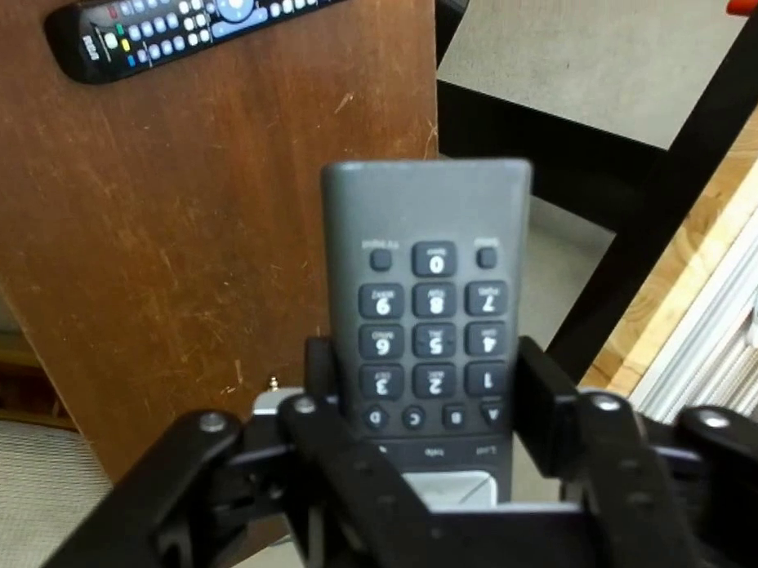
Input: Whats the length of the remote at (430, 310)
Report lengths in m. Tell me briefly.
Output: Best guess, 0.080 meters.
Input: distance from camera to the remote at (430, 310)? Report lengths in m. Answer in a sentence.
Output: The depth is 0.144 meters.
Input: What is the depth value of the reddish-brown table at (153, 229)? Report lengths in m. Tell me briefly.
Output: Estimated at 0.458 meters.
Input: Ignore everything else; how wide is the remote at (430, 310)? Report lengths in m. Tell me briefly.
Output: About 0.045 meters across.
